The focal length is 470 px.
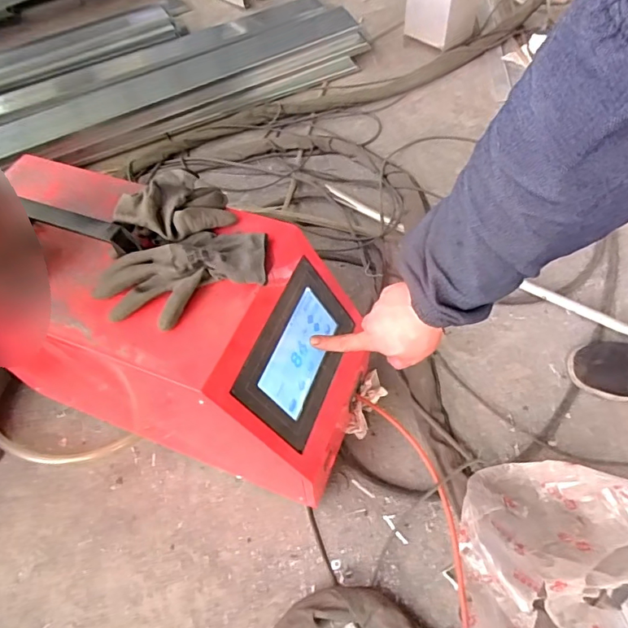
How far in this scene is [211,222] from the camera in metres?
0.589

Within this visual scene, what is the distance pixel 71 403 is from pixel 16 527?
0.211 metres

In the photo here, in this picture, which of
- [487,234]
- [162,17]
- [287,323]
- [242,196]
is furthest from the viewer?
[162,17]

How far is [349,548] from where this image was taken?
0.720 metres

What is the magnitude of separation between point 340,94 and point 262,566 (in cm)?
118.2

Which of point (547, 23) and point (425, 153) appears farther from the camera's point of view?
point (547, 23)

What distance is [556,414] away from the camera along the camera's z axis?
802 mm

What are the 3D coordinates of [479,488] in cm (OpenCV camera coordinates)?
(24.5, 25.8, 69.6)

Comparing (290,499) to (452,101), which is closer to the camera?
(290,499)

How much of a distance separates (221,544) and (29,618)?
290mm

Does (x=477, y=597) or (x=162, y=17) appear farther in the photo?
(x=162, y=17)

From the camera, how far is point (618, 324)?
869 mm

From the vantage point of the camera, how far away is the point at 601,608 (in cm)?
63.8

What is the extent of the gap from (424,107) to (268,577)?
1.182 metres

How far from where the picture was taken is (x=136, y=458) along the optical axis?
2.672 ft

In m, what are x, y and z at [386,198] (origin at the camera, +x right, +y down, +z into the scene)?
(0.168, -0.266, 1.085)

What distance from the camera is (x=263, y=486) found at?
76.5 cm

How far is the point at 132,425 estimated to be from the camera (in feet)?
2.786

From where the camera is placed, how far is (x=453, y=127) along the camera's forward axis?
123.7cm

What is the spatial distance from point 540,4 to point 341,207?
0.985 meters

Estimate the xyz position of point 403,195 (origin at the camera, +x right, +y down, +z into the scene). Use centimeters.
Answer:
(20.4, -27.2, 107.8)

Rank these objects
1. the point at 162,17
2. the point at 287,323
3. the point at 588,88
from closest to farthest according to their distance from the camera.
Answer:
the point at 588,88, the point at 287,323, the point at 162,17

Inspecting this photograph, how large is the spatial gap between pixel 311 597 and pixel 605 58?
0.695 m
